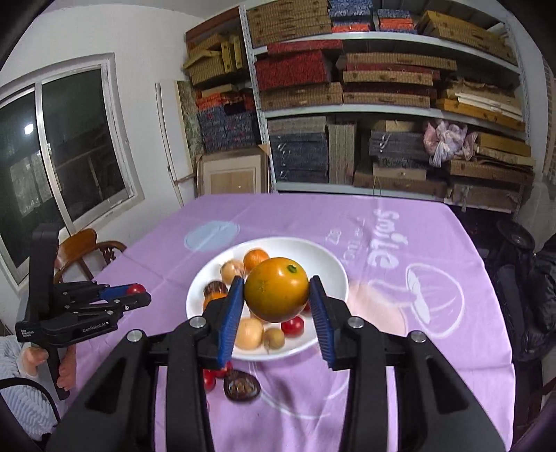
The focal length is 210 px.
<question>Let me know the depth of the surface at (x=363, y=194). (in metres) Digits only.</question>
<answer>1.27</answer>
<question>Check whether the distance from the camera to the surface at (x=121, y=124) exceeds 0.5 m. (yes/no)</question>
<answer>Yes</answer>
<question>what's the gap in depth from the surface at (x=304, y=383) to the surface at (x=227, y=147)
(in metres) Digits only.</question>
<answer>1.38</answer>
